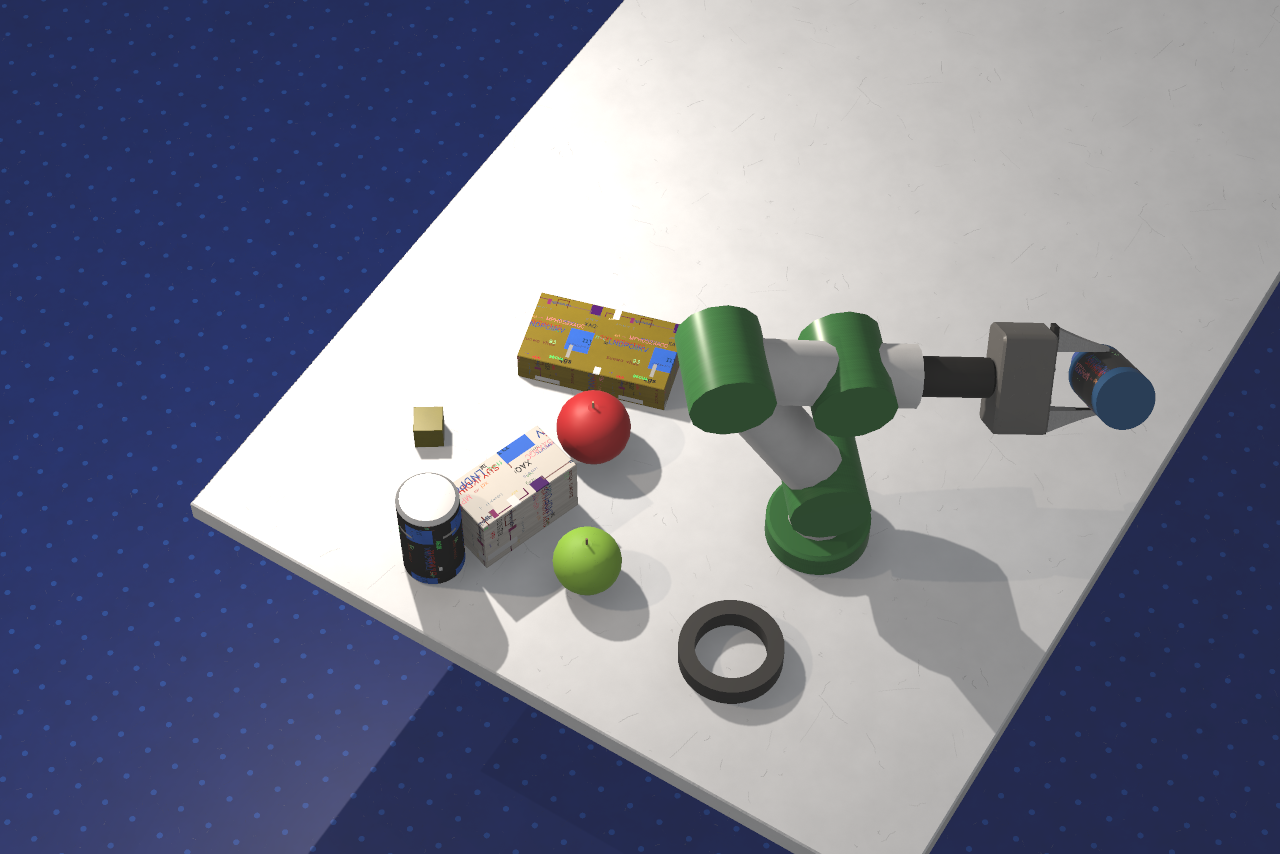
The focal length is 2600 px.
Say the depth of the spot at pixel x=472, y=126. Report lengths in feet. A rough figure will do. Answer in JSON.
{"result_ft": 13}
Let me know the depth of the box at pixel x=600, y=351. Report lengths in feet. A rough figure will do. Answer in JSON.
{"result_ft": 9}
Is the camera closer to the spot at pixel x=549, y=137 than to the bottle at pixel x=1112, y=388? Answer in JSON.
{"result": false}
For my depth test, please say which of the spot at pixel x=357, y=623 and the spot at pixel x=436, y=514 is the farther object. Answer in JSON.
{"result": "spot at pixel x=357, y=623"}
Please report the distance between the lens and the can at pixel x=430, y=528. Report lengths in feet. A rough figure will do. Answer in JSON.
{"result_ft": 9}
